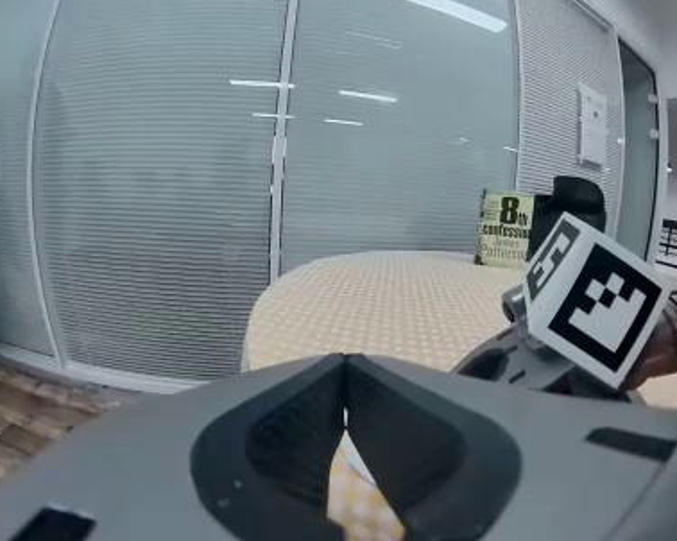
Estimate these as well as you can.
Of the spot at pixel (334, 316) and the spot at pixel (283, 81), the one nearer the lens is the spot at pixel (334, 316).
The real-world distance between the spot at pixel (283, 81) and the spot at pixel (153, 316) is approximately 1065 millimetres.
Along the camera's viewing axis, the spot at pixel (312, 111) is 873 millimetres out.
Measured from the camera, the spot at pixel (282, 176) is 926 millimetres away.
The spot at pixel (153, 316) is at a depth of 1001 millimetres.
